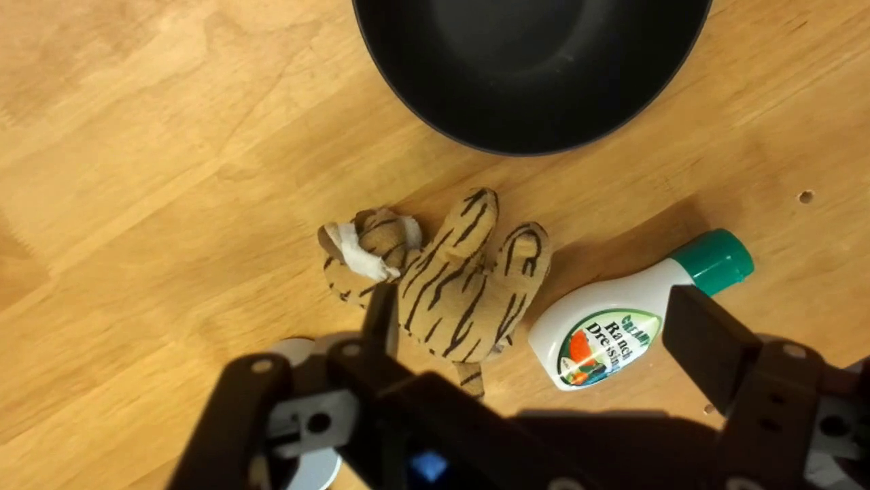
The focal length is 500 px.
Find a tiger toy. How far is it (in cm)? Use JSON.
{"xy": [466, 297], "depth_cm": 26.8}
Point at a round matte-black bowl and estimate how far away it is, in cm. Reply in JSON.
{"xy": [524, 75], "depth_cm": 29.7}
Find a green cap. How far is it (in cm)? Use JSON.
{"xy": [714, 257], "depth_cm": 31.1}
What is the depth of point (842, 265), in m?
0.358
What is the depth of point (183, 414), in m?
0.367
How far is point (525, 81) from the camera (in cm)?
29.7
